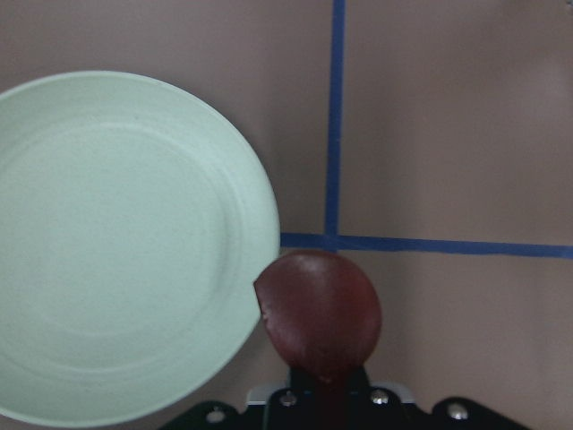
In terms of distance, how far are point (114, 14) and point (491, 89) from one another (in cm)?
28.6

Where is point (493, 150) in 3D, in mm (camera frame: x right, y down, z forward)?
(160, -50, 325)

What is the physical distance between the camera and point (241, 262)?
262 mm

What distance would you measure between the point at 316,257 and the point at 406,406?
0.187 ft

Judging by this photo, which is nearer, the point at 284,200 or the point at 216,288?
the point at 216,288

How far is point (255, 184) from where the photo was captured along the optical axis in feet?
0.85

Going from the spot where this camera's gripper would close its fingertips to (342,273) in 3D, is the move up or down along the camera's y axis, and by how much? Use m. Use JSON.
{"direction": "up", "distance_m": 0.037}

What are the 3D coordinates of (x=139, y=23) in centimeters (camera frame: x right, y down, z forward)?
(-10.1, -12.7, 27.6)

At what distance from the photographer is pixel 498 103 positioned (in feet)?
1.09

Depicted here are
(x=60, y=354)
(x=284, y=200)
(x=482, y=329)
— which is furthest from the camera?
(x=482, y=329)

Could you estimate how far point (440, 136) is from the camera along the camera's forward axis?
0.32 meters

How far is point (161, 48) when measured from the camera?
277 millimetres

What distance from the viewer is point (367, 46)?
0.31m

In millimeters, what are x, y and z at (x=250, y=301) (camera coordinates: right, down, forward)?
(-25, 53, 253)

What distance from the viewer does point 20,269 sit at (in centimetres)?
23.8

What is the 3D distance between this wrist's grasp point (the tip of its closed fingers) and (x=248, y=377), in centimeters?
11.9

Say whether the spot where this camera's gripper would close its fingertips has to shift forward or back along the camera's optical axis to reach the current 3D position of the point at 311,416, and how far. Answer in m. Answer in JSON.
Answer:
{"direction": "back", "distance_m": 0.049}

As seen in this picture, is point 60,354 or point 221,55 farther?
point 221,55

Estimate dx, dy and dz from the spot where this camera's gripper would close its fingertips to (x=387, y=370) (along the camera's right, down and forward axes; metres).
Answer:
(0.055, 0.049, 0.124)

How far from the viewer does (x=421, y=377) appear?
0.948 feet

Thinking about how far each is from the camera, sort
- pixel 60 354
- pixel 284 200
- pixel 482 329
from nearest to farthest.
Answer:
pixel 60 354
pixel 284 200
pixel 482 329

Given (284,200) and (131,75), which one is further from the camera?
(284,200)

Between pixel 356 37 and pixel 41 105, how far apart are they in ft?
0.72

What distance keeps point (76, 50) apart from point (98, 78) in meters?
0.04

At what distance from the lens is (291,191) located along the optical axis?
11.21 inches

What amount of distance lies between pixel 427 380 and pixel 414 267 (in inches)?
3.10

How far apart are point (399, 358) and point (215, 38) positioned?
0.26 meters
